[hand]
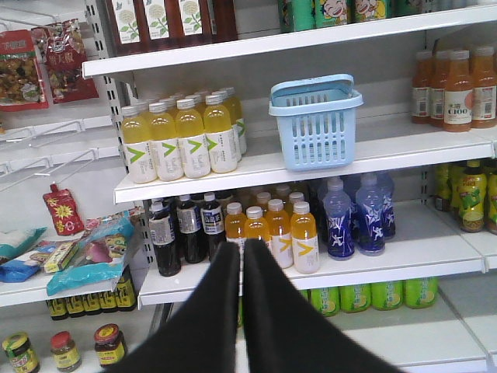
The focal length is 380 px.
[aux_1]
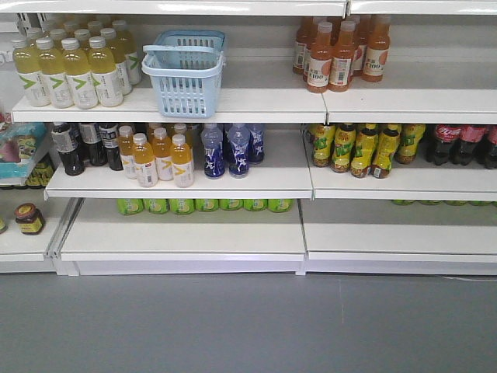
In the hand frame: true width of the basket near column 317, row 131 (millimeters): 162
